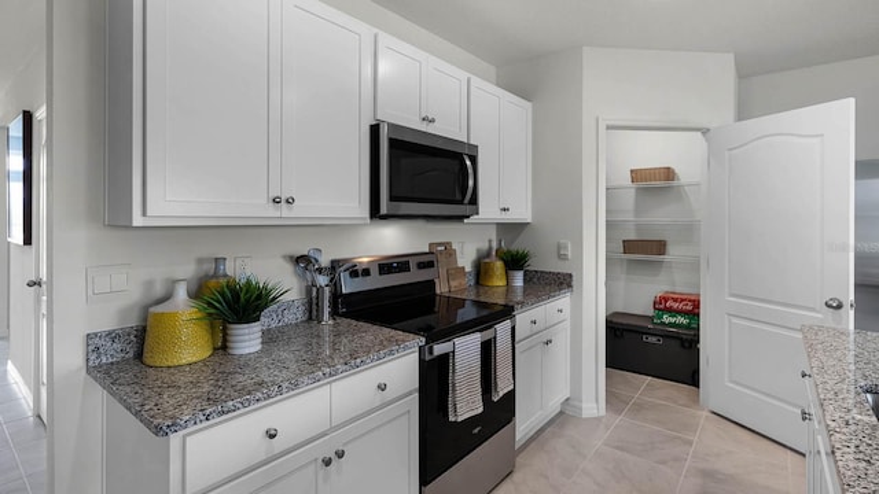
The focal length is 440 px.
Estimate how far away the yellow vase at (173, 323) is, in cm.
139.3
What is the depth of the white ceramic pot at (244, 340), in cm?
150.2
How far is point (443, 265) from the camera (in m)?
2.797
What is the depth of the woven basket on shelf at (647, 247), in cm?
398.8
